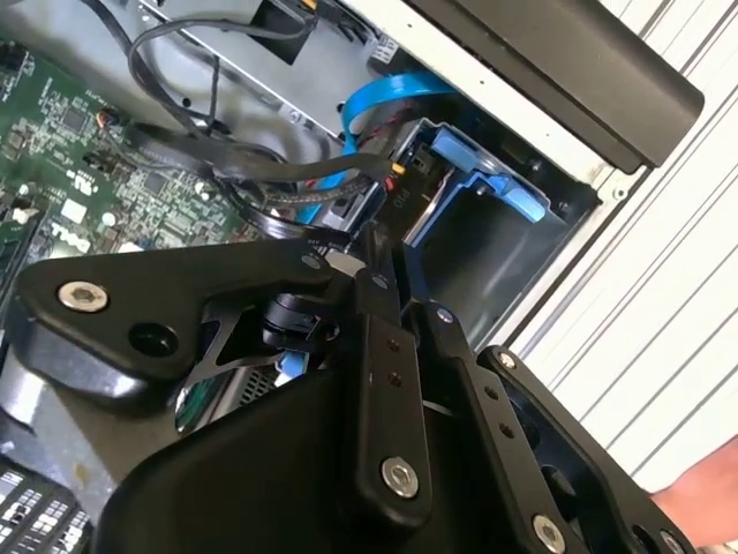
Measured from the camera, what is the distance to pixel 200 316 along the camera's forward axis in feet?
0.27

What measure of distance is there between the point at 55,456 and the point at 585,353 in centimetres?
36.1

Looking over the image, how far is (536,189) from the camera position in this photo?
0.560 ft

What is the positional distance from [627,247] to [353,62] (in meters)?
0.24

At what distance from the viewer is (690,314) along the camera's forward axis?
0.34 meters

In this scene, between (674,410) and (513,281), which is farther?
(674,410)

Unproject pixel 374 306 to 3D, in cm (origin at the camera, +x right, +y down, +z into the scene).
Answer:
(0.2, 0.8, 11.3)

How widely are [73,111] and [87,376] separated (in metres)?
0.29

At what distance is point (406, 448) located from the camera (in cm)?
7.2

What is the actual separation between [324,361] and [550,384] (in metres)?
0.30

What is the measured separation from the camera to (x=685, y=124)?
0.496ft

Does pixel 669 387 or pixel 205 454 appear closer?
pixel 205 454

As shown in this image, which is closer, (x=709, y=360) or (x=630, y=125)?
(x=630, y=125)

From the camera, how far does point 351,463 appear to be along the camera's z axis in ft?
0.22

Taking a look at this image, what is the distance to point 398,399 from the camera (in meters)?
0.08

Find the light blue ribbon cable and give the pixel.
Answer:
(386, 98)

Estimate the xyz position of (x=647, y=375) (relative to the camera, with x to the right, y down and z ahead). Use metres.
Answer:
(0.223, 0.080, 0.361)

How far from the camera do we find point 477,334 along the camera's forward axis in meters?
0.19
